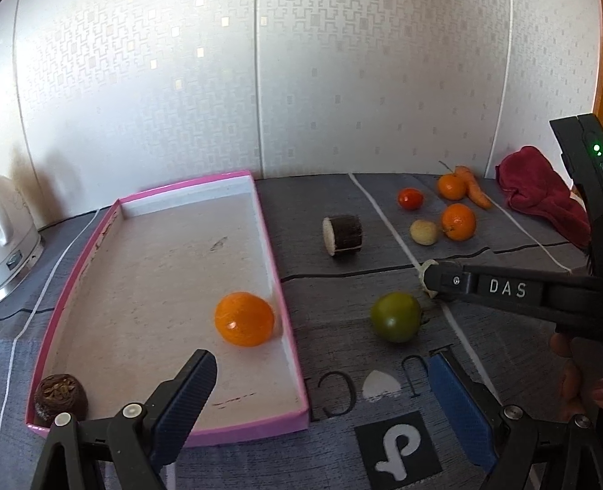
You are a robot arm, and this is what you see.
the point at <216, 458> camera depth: 11.0 cm.
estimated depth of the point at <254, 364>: 16.0 cm.
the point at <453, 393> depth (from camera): 7.4 cm.
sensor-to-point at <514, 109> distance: 34.6 cm.
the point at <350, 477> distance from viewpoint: 10.1 cm.
